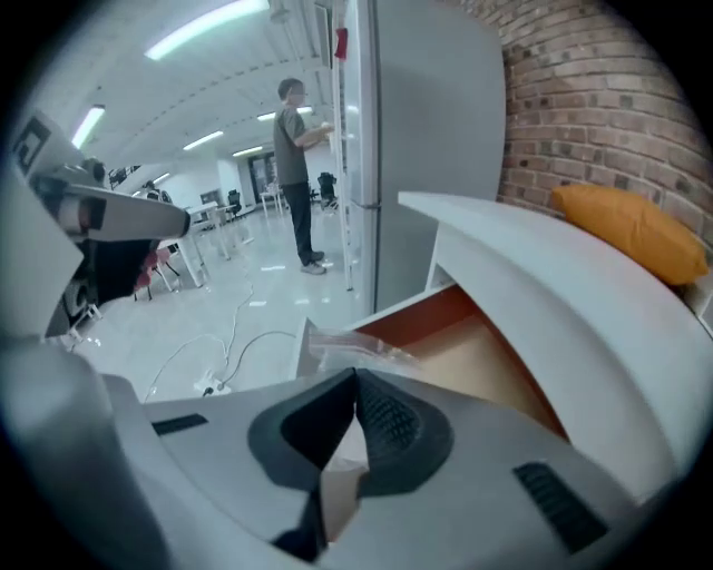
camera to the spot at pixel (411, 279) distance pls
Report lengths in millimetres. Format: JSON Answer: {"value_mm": 667}
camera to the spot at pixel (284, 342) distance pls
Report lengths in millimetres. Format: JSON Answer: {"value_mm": 974}
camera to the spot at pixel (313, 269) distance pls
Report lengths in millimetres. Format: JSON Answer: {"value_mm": 1605}
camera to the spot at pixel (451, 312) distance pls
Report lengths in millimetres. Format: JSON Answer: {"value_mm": 264}
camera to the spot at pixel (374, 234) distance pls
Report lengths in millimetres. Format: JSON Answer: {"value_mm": 531}
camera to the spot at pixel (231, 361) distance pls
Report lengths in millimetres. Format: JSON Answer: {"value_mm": 835}
